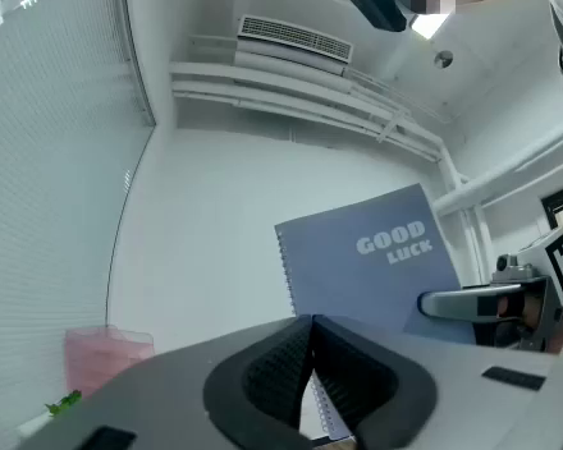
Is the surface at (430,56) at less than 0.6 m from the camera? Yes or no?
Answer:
no
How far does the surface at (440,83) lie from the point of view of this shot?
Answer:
1.3 m
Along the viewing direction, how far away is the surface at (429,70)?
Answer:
1.3 m
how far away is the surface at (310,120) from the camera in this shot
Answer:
1.9 m
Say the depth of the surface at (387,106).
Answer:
1.4 m
